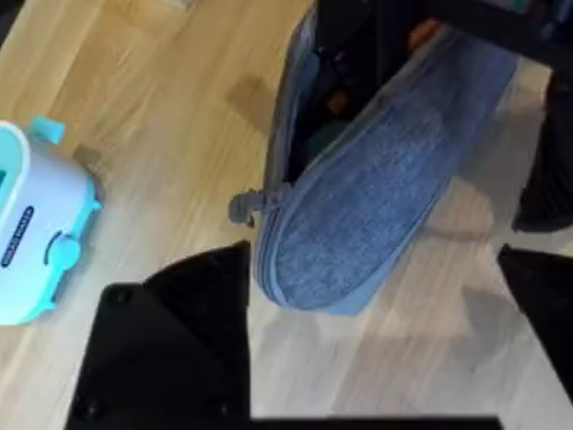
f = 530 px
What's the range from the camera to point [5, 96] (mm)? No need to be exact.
480 mm
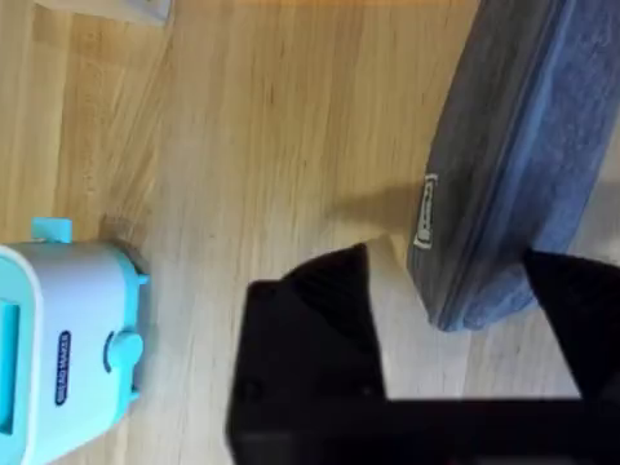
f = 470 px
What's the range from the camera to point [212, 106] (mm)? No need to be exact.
332 mm
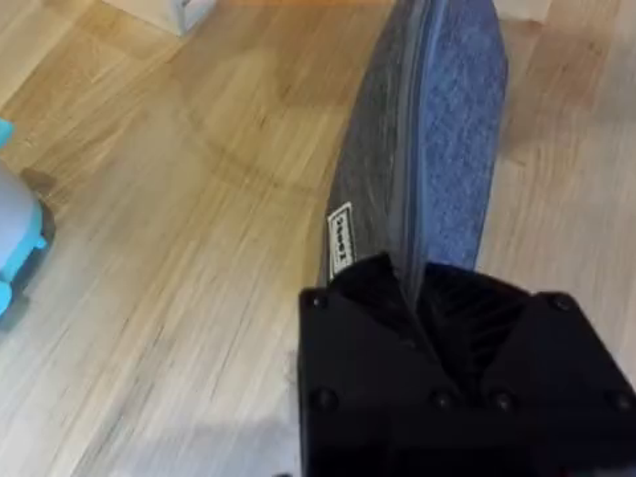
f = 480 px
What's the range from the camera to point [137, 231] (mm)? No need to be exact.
292 mm
